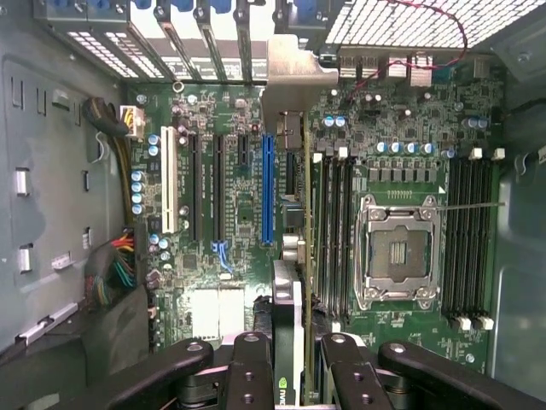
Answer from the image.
Prompt: Determine whether the silver bracket seen at (295, 73) is located at a distance greater than 9 inches from the camera. Answer yes or no.
Response: no

Prompt: Tell me how far into the scene the motherboard seen at (229, 214) sits, measured from the camera. (Unit: inches) Round it.
Response: approximately 11 inches

Prompt: need distance the silver bracket seen at (295, 73) to the motherboard seen at (229, 214)
(Unit: inches) Round it.
Response: approximately 7 inches

Prompt: depth from camera for the point at (198, 174)
(Unit: inches) Round it.
Response: approximately 11 inches

Prompt: At what distance from the camera does the point at (393, 75) appear in inches? Round it.
Response: approximately 10 inches

